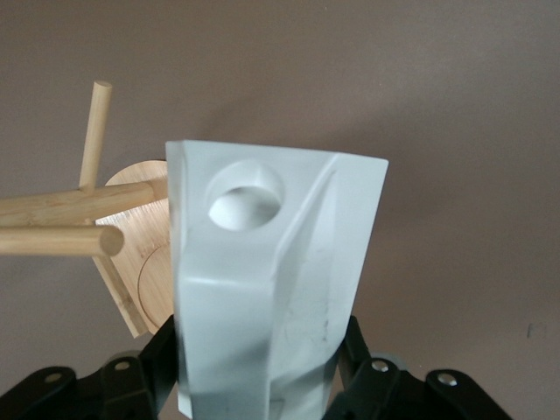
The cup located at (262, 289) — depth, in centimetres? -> ~8.7 centimetres.
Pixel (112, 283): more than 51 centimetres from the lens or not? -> Nope.
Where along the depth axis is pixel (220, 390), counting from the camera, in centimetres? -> ~10.7 centimetres.
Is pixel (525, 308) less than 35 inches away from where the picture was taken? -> Yep.
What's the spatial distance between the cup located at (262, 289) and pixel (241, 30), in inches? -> ~13.8 inches.
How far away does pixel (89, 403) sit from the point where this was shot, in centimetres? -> ~10.2 centimetres.
